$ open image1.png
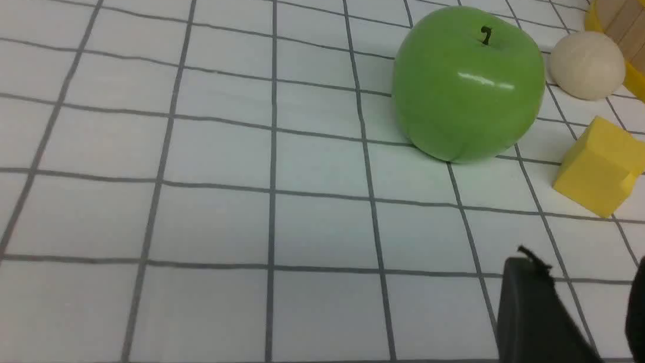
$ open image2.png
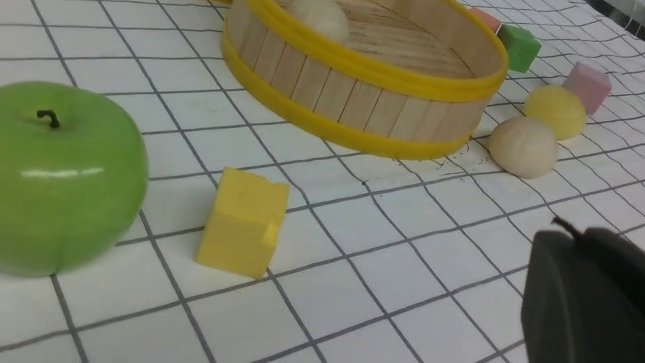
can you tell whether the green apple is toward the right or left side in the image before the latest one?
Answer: right
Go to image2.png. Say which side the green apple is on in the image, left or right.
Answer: left
